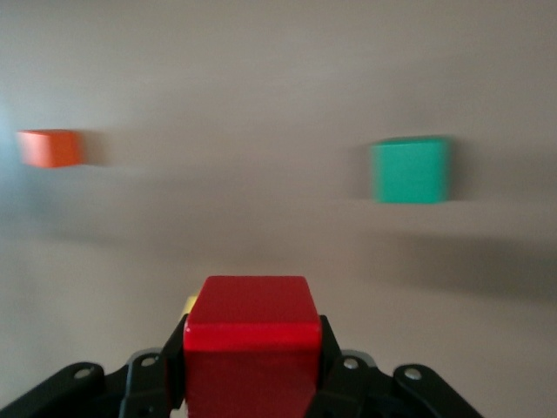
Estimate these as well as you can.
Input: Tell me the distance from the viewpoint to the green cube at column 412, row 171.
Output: Around 26 cm
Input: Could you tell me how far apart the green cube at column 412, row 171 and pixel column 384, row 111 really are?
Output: Around 8 cm
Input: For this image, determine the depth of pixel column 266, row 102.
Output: Around 35 cm
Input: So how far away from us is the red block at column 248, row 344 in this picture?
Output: Around 12 cm
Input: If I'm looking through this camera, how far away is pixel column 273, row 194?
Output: Around 38 cm
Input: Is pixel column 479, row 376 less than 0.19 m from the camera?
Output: No
